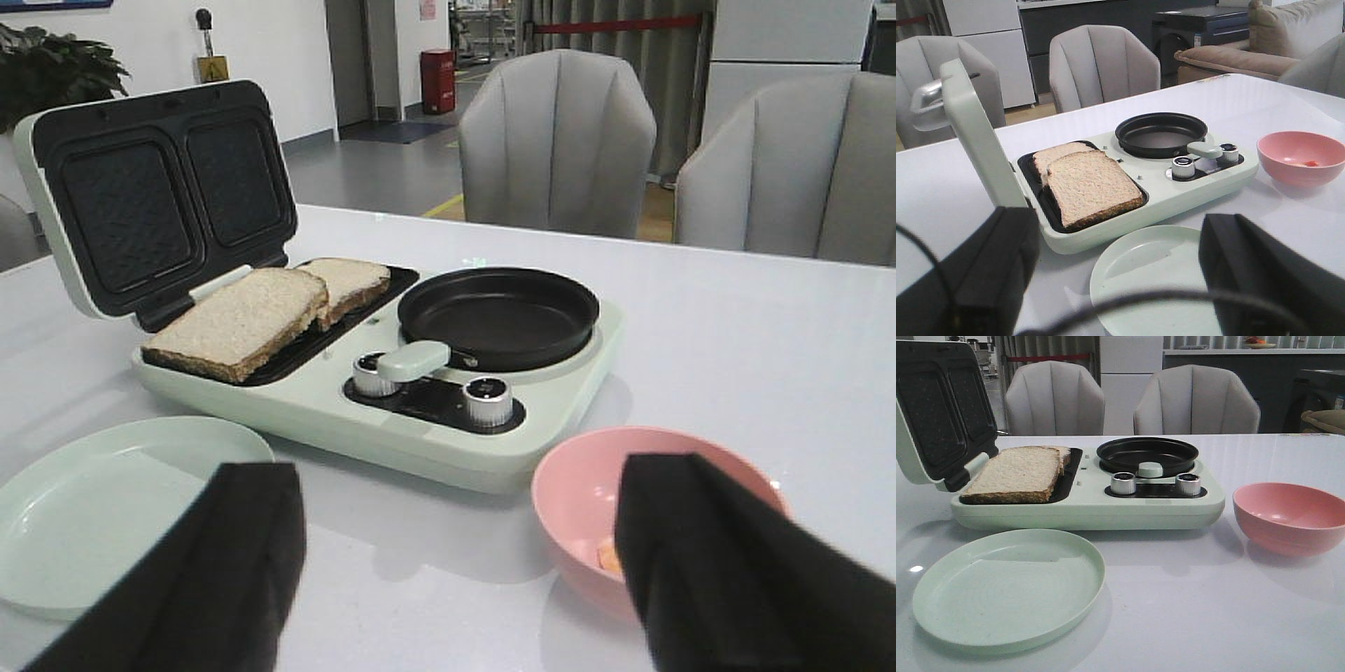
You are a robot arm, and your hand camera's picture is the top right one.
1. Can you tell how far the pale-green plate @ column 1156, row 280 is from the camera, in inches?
Maybe 16.0 in.
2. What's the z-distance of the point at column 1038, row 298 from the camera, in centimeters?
40.3 cm from the camera.
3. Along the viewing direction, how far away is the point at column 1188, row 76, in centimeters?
About 199.0 cm.
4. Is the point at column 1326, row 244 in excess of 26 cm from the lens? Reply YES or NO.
YES
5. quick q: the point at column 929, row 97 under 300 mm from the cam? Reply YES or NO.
NO
